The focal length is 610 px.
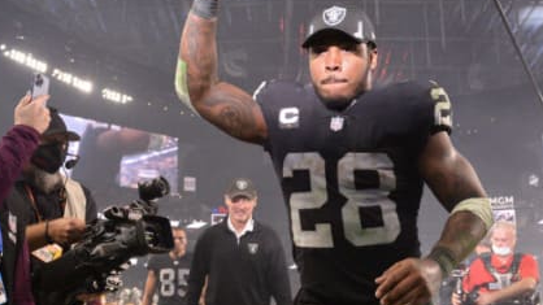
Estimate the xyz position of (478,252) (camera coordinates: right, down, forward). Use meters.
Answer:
(2.83, 1.37, 8.09)

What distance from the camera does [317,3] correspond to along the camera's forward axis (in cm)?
2240

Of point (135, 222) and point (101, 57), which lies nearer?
point (135, 222)

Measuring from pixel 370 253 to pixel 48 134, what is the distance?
8.21 feet

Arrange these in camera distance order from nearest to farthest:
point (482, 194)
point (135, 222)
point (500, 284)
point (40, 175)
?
point (482, 194) → point (135, 222) → point (40, 175) → point (500, 284)

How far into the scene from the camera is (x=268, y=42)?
25712mm

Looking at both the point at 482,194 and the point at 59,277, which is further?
the point at 59,277

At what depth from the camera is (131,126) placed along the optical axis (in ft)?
101

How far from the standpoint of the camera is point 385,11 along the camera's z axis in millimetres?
23019

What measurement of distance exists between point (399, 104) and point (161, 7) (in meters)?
22.4

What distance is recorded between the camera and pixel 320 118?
2418 millimetres

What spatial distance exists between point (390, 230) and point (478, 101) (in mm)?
29449

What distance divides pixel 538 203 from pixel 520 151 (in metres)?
3.75

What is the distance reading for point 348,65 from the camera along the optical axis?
2502mm

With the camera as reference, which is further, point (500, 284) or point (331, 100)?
point (500, 284)

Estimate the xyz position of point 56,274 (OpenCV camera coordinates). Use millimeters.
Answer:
(-1047, 597, 3001)

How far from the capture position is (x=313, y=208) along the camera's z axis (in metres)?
2.37

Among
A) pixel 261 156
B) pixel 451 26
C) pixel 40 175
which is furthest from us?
pixel 261 156

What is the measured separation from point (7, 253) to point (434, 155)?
1741 mm

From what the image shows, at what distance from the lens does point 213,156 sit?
33289 millimetres

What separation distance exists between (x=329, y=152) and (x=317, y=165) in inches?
2.7

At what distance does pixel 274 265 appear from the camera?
5.87 m

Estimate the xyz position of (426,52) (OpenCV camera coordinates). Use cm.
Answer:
(677, -435, 2619)
